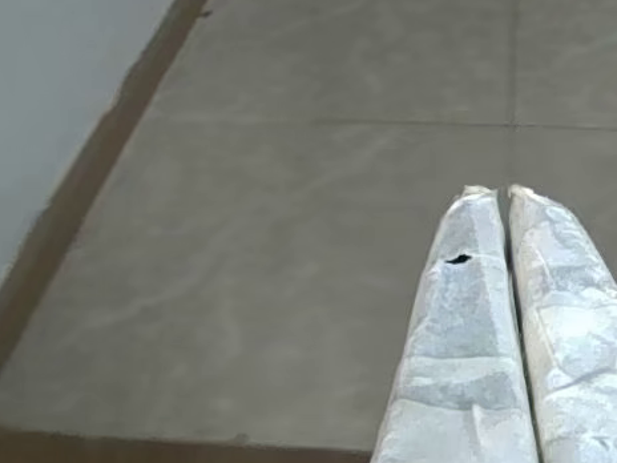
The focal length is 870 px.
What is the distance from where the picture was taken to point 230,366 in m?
1.04

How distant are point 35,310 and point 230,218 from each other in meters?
0.28

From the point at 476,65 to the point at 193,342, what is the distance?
723mm

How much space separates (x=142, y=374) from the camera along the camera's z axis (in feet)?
3.44

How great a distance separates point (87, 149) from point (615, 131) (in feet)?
2.59

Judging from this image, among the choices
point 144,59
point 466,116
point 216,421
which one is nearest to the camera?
point 216,421

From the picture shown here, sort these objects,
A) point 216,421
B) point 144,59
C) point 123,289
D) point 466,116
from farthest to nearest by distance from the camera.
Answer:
point 144,59
point 466,116
point 123,289
point 216,421

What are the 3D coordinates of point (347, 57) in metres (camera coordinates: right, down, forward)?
(0.072, -0.302, 1.536)

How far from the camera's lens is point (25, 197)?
1.15 metres

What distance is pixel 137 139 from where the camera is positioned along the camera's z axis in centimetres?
141.3

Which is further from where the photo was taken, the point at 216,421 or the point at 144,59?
the point at 144,59

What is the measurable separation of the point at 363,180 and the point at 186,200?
0.26 metres

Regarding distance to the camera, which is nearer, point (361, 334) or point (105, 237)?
point (361, 334)

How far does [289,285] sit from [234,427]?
22.3 centimetres

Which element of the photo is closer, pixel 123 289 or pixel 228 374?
pixel 228 374

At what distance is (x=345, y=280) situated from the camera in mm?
1131

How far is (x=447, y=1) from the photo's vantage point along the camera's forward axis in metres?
1.66

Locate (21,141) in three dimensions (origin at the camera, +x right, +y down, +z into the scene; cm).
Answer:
(-35.2, -11.0, 114.0)

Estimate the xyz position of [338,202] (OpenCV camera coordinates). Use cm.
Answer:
(4.5, -3.9, 124.7)

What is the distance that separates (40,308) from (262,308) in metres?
0.28

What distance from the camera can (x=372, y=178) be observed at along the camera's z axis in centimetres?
128.0

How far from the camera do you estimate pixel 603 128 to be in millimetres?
1309

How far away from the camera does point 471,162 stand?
4.208 feet
